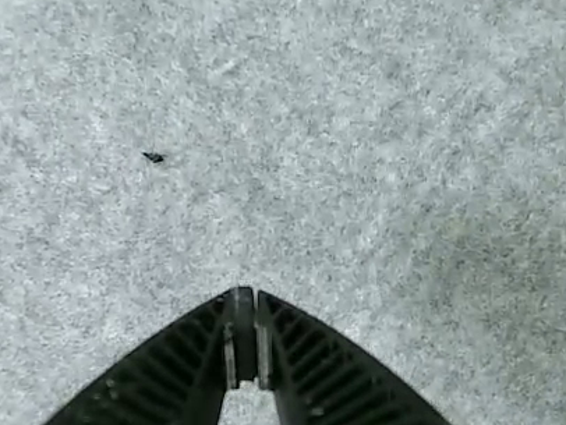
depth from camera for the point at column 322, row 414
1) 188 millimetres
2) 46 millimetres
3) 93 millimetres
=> 3)
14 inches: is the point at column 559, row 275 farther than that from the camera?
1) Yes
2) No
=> 2)
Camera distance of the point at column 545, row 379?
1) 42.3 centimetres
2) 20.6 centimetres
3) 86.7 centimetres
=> 2)
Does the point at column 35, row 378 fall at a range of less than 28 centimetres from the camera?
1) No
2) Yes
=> 2)
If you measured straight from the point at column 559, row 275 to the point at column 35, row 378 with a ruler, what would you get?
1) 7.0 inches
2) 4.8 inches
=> 1)
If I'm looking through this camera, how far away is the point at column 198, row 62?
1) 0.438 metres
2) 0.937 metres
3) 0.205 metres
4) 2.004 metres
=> 3)
